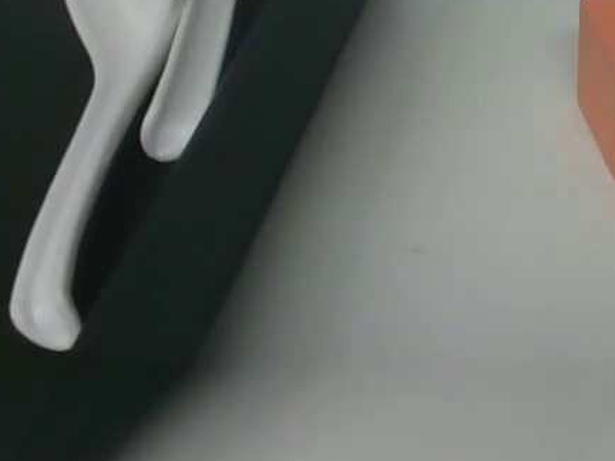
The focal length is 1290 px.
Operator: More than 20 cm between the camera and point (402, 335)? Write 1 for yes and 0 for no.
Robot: 1
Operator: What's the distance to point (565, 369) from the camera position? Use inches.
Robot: 11.4 in
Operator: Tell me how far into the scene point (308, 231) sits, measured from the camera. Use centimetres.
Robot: 33.6 cm
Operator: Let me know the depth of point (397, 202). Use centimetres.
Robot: 33.8 cm
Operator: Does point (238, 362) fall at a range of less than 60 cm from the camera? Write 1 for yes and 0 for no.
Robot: 1
